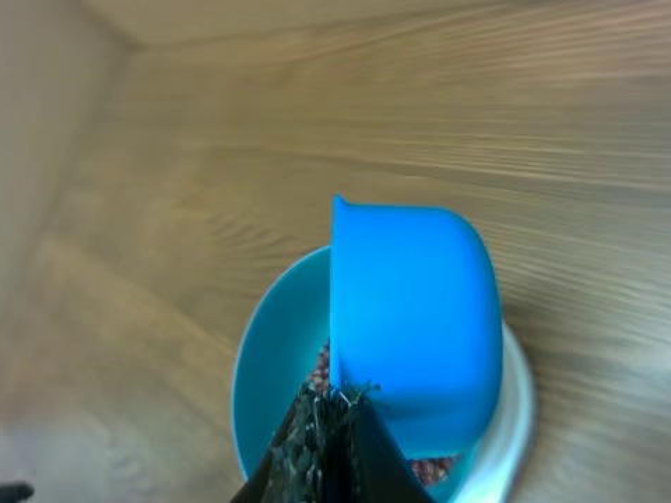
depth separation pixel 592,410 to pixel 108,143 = 51.8 centimeters
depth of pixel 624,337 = 26.1 centimeters
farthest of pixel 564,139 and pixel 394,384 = Pixel 564,139
